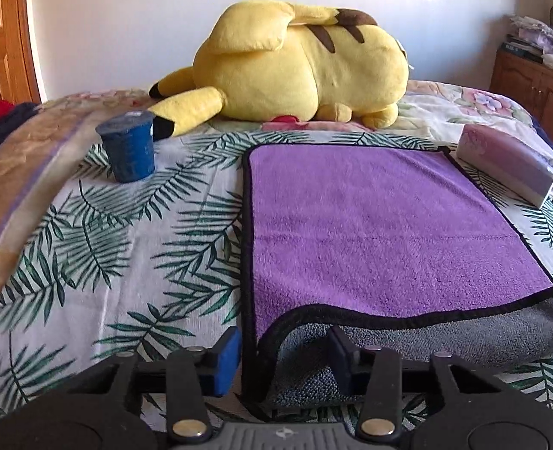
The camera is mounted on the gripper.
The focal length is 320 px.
Seen from the camera, which is farther off, the blue cup at <128, 147> or the yellow plush toy at <300, 61>?
Answer:
the yellow plush toy
Seen from the camera, which is farther off, the leaf-print sheet at <112, 263> or the spot at pixel <210, 226>?
Answer:
the spot at pixel <210, 226>
Seen from the camera, which is farther off, the purple towel at <386, 228> or the spot at pixel <266, 293>?
Answer:
the purple towel at <386, 228>
Seen from the camera, which is farther off, the spot at pixel <258, 321> or the spot at pixel <452, 230>?
Answer:
the spot at pixel <452, 230>
Seen from the camera, which is farther off, the spot at pixel <375, 210> or the spot at pixel <198, 259>?
Answer:
the spot at pixel <375, 210>
Estimate the camera's range to the spot at pixel <411, 245>.
Answer:
9.6 inches
